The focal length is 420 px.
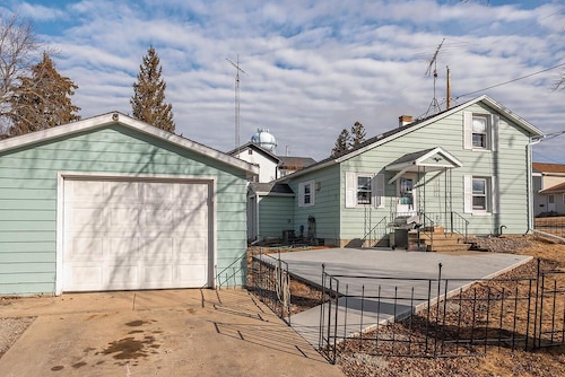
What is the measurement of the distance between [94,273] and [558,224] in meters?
28.7

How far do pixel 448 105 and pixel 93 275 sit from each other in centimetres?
2023

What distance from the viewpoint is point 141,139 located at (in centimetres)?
816

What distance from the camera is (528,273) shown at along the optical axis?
380 inches

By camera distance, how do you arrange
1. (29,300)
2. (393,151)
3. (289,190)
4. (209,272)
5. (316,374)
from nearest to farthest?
1. (316,374)
2. (29,300)
3. (209,272)
4. (393,151)
5. (289,190)

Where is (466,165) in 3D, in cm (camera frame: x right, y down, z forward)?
(723, -93, 1711)

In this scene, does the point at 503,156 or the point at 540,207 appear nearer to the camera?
the point at 503,156

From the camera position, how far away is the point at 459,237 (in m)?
15.3

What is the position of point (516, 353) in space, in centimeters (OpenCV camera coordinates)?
(265, 188, 498)

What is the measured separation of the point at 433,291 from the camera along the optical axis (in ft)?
24.7

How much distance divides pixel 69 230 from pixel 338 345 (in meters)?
5.50

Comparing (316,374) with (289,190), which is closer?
(316,374)

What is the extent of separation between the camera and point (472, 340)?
5.19 metres

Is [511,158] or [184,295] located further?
[511,158]

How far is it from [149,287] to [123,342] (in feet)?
10.3

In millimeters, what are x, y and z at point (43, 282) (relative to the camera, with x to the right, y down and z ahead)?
(-4422, 1745, 7428)

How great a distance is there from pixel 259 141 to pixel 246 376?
129ft

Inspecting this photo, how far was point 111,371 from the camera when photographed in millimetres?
4162

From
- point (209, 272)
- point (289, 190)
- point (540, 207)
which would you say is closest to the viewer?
point (209, 272)

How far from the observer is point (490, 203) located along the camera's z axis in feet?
56.7

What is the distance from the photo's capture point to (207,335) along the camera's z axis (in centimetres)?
541

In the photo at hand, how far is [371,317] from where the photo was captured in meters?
6.05

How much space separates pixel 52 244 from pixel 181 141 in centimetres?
308
